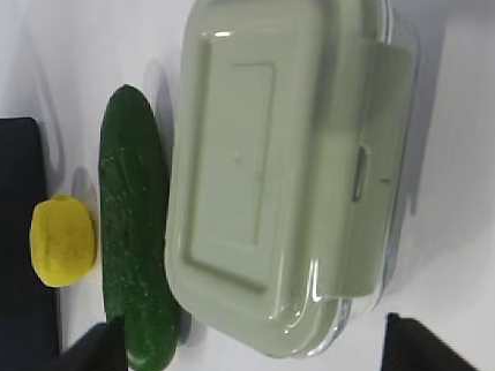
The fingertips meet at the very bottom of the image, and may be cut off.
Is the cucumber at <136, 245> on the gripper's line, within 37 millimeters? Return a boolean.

False

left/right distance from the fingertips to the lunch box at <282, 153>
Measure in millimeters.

My estimate is 13 millimeters right.

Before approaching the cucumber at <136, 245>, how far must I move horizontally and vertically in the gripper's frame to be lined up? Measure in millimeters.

It's 62 millimeters left and 67 millimeters down.

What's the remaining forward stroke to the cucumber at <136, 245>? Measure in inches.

Approximately 7.7 inches.

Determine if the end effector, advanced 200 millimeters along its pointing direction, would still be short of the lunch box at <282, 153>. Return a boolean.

False

